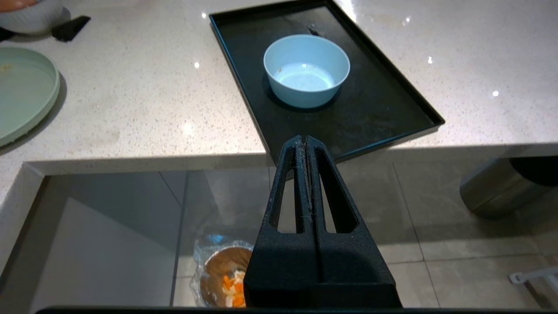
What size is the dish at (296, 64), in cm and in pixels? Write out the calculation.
True span ≈ 12.2 cm
Edge pixels: (269, 46), (337, 91)
Apparent span = √((337 − 269)² + (91 − 46)²) = 82 px
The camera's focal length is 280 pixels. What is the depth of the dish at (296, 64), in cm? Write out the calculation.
Depth = focal length × true span ÷ apparent span = 280 × 12.2 ÷ 82 = 41.7 cm
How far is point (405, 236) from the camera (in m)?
1.183
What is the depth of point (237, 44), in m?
0.490
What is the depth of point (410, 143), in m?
0.405
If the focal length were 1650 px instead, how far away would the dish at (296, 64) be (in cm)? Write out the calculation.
Depth = focal length × true span ÷ apparent span = 1650 × 12.2 ÷ 82 = 245.5 cm
